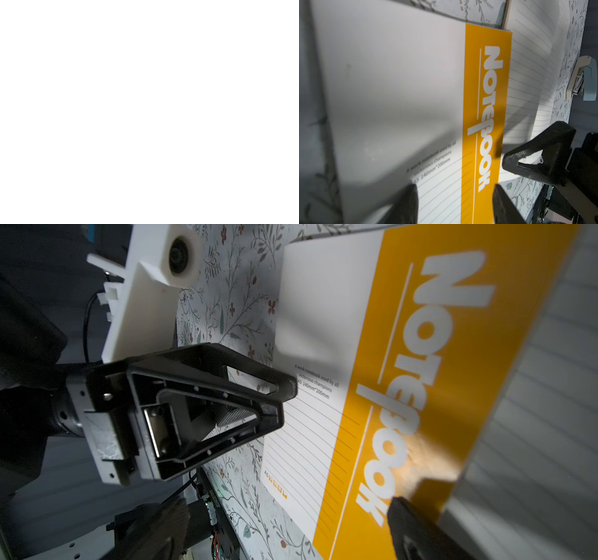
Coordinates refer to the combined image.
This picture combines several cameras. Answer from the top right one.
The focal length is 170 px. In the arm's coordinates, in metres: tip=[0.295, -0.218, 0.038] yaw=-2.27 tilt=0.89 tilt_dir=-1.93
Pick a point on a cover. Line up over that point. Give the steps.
Cover: pixel (397, 79)
Where the gripper would land: (431, 177)
Error right in the picture ≈ -0.020 m
Error up in the picture ≈ 0.061 m
Picture right, in the arm's axes = (cos(yaw), sin(yaw)) = (cos(-2.27), sin(-2.27)) = (-0.644, -0.765)
Picture up, in the arm's axes = (-sin(yaw), cos(yaw)) = (0.765, -0.644)
Move = error right × picture right + error up × picture up = -0.020 × (-0.644, -0.765) + 0.061 × (0.765, -0.644) = (0.060, -0.024) m
New position = tip + move = (0.295, -0.218) + (0.060, -0.024) = (0.355, -0.242) m
Length of the move = √(0.060² + (-0.024)²) = 0.065 m
Already lined up (within 0.02 m)? 0.065 ≥ 0.02, so no
